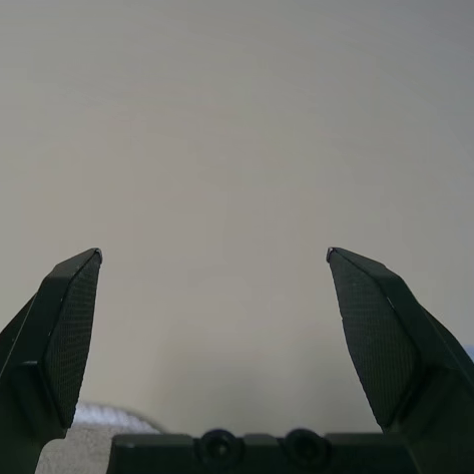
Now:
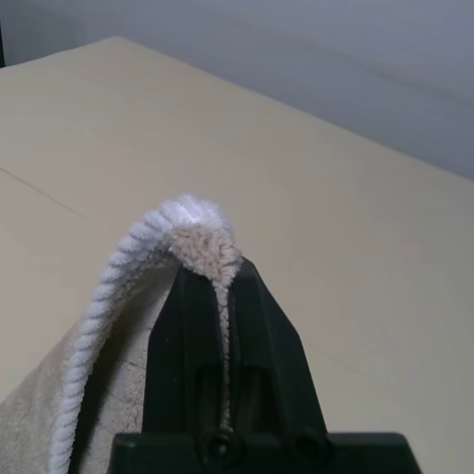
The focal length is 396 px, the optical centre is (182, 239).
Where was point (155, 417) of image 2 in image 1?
on the gripper
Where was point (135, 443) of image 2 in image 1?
on the gripper
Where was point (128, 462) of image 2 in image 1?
on the gripper
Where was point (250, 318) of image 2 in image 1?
on the gripper
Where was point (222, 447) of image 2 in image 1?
on the gripper
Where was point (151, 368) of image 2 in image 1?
on the gripper
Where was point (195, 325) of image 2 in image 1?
on the gripper
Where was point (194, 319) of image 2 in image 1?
on the gripper
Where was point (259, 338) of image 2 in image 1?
on the gripper
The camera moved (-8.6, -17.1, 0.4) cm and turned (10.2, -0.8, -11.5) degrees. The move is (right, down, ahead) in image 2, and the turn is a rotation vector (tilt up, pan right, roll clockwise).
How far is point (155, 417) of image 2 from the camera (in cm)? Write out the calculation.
Match in image 1: it moves with the camera, so can't triangulate
Depth by eye ≈ 7.3 cm
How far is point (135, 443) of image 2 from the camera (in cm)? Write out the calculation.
Match in image 1: it moves with the camera, so can't triangulate
Depth by eye ≈ 6.0 cm
